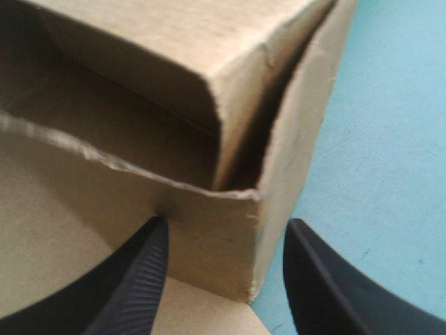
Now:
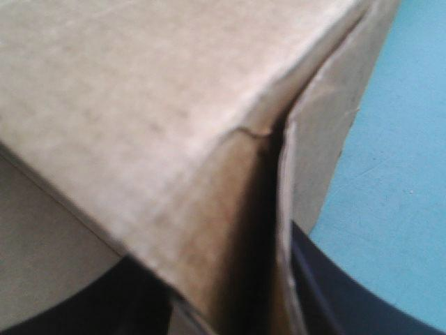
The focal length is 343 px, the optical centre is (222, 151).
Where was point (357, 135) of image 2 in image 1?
[334, 112]
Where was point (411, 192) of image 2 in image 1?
[381, 158]
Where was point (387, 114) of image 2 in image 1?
[359, 93]
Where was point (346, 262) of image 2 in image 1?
[328, 218]
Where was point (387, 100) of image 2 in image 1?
[358, 81]
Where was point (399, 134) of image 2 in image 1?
[370, 110]
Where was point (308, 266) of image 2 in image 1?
on the gripper
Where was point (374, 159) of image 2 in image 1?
[349, 132]
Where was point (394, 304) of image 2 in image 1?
[369, 250]
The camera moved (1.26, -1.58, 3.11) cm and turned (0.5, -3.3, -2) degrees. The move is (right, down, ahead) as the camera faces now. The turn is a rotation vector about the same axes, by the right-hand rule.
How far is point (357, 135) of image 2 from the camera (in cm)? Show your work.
Match in image 1: (334, 112)
Lens distortion: small
Corrected for the turn = (334, 112) rotated by (-0.5, 3.3, 2) degrees = (357, 119)
Shift in y = 119 − 135 = -16 px
Pixels from centre = 119 − 151 = -32 px
Depth = (focal length × move down − pixels from centre × move ahead) ÷ shift = (343 × (-1.58) − (-32) × 3.11) ÷ (-16) = (-541.94 − (-99.52)) ÷ (-16) = -442.42 ÷ (-16) = 27.7 cm
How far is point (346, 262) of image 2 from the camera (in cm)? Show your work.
Match in image 1: (328, 218)
Lens distortion: small
Corrected for the turn = (328, 218) rotated by (-0.5, 3.3, 2) degrees = (348, 227)
Shift in y = 227 − 262 = -35 px
Pixels from centre = 227 − 151 = 76 px
Depth = (focal length × move down − pixels from centre × move ahead) ÷ shift = (343 × (-1.58) − 76 × 3.11) ÷ (-35) = (-541.94 − 236.36) ÷ (-35) = -778.3 ÷ (-35) = 22.2 cm
